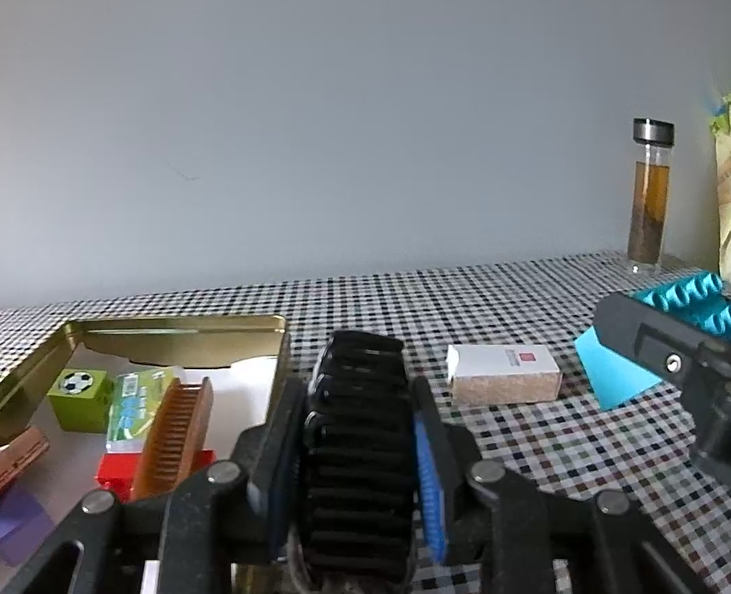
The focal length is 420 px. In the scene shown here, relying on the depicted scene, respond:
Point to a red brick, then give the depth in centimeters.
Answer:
(117, 470), 16.7 centimeters

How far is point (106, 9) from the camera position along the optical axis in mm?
355

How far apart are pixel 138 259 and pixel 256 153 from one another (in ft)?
0.674

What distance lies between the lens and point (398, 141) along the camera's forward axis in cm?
47.9

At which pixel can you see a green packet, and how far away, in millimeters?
(138, 408), 220 millimeters

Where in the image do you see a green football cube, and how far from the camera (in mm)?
[77, 399], 215 mm

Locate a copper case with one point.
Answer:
(1,467)

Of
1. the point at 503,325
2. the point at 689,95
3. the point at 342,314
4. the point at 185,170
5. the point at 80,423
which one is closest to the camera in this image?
the point at 80,423

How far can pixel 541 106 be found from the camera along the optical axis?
484mm

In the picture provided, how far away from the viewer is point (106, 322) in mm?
290

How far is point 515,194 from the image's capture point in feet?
1.721

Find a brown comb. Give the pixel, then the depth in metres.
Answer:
(176, 436), 0.176 metres

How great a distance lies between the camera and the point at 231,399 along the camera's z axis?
0.902ft

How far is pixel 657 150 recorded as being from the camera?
0.438m

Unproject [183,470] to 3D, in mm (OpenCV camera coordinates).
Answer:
(-77, 74, 156)

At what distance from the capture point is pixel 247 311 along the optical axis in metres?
0.428

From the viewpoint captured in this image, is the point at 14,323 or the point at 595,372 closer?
the point at 595,372

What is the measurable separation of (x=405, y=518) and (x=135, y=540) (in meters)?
0.062

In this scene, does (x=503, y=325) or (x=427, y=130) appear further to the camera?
(x=427, y=130)

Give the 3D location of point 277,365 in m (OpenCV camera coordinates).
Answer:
(-0.051, 0.040, 0.237)

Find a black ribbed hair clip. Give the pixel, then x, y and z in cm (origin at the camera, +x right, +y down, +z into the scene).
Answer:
(358,456), at (-0.2, 3.9, 9.7)

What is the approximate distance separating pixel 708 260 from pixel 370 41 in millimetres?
734

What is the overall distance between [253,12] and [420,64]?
0.209 metres
